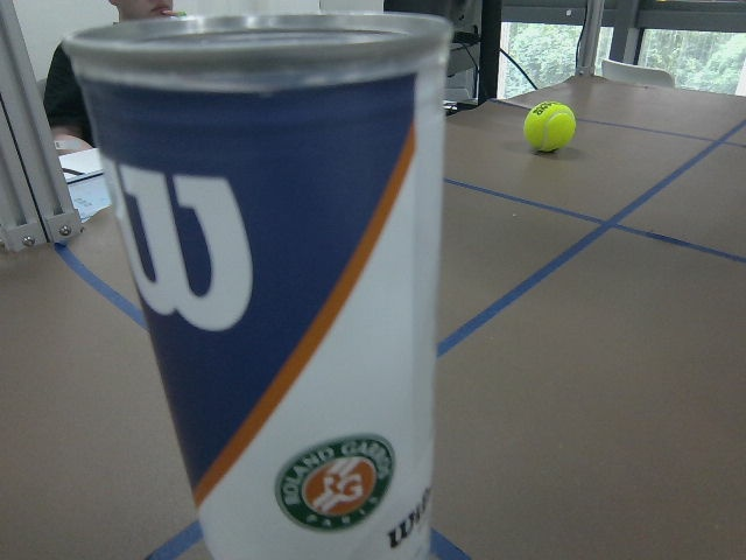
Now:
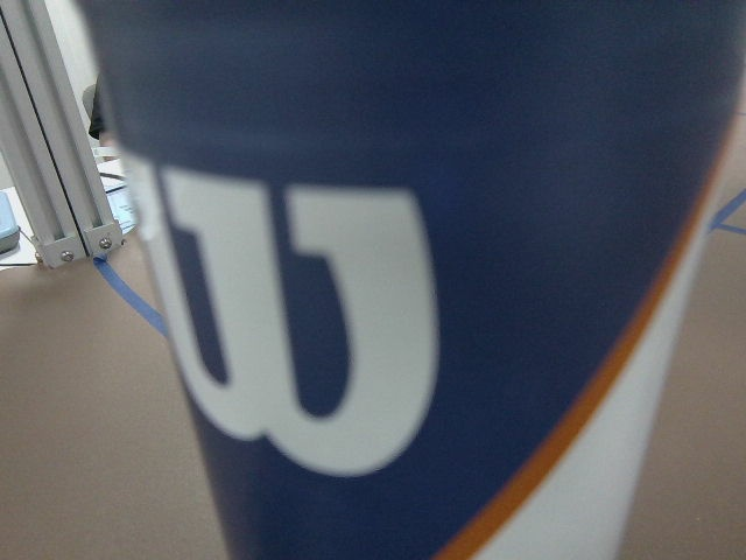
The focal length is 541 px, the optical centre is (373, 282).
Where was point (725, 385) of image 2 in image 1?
[593, 348]
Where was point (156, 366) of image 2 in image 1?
[118, 336]
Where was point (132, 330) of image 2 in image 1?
[94, 306]
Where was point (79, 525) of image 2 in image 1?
[55, 459]
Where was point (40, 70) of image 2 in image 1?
[8, 69]
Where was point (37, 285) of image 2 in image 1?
[1, 266]
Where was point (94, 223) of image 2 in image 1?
[55, 211]
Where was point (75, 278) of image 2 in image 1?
[36, 261]
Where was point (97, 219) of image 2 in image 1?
[58, 208]
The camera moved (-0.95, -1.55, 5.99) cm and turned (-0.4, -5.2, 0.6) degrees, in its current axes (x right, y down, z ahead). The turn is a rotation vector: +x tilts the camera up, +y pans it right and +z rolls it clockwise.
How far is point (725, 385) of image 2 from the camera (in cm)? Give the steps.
Same point in image 1: (593, 348)
Lens distortion: small
With the camera's turn undone = (593, 348) rotated by (0.4, 5.2, -0.6) degrees = (653, 344)
Disparity in x = 653 − 725 = -72 px
Pixels from centre = 653 − 373 = 280 px
Depth = (focal length × move right − pixels from centre × move ahead) / disparity = (541 × (-0.95) − 280 × 5.99) / (-72) = (-513.95 − 1677.2) / (-72) = -2191.15 / (-72) = 30.4 cm
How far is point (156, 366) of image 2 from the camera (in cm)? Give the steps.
Same point in image 1: (118, 336)
Lens distortion: small
With the camera's turn undone = (118, 336) rotated by (0.4, 5.2, -0.6) degrees = (176, 333)
Disparity in y = 333 − 366 = -33 px
Pixels from centre = 333 − 282 = 51 px
Depth = (focal length × move down − pixels from centre × move ahead) / disparity = (541 × (-1.55) − 51 × 5.99) / (-33) = (-838.55 − 305.49) / (-33) = -1144.04 / (-33) = 34.7 cm
